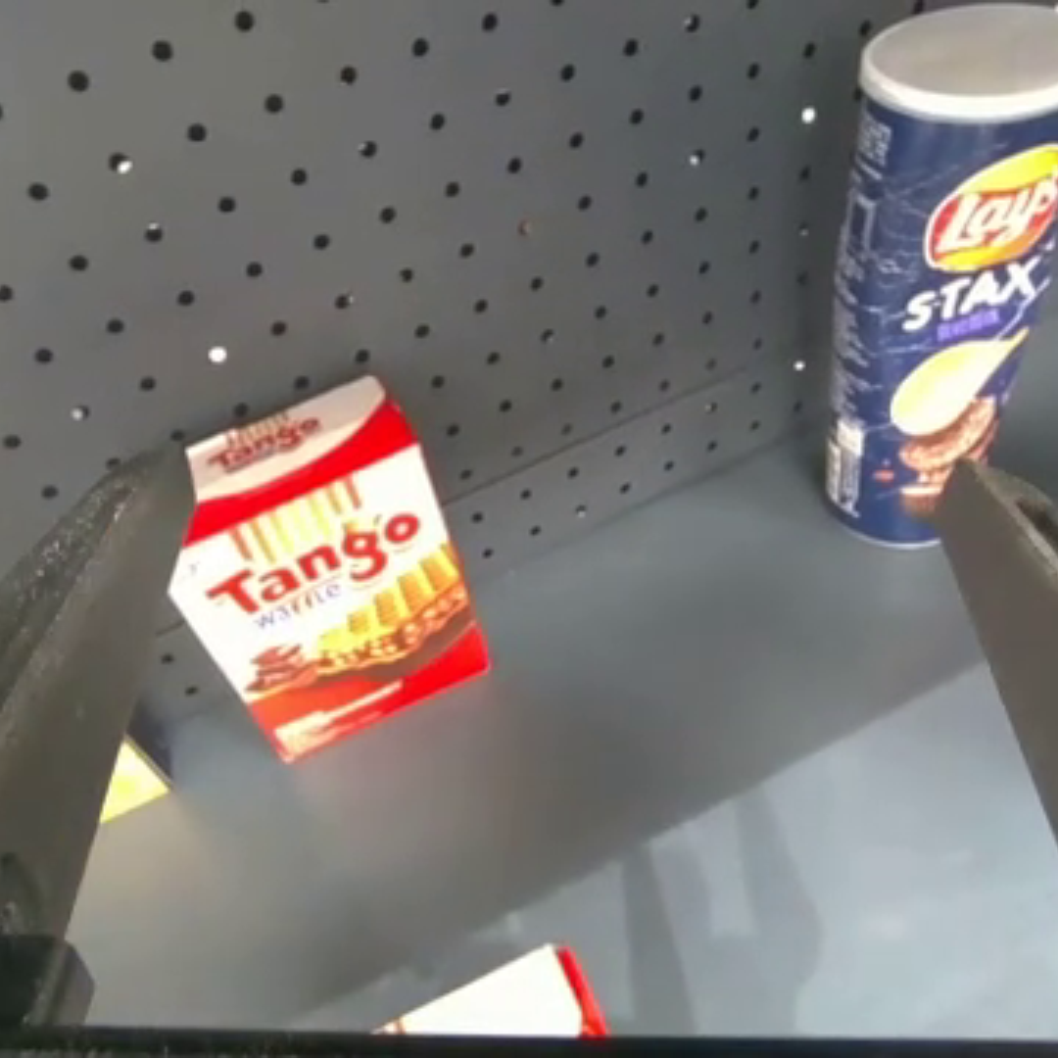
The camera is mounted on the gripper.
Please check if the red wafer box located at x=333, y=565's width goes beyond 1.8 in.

yes

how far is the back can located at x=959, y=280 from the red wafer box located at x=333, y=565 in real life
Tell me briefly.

Straight line: 9.8 in.

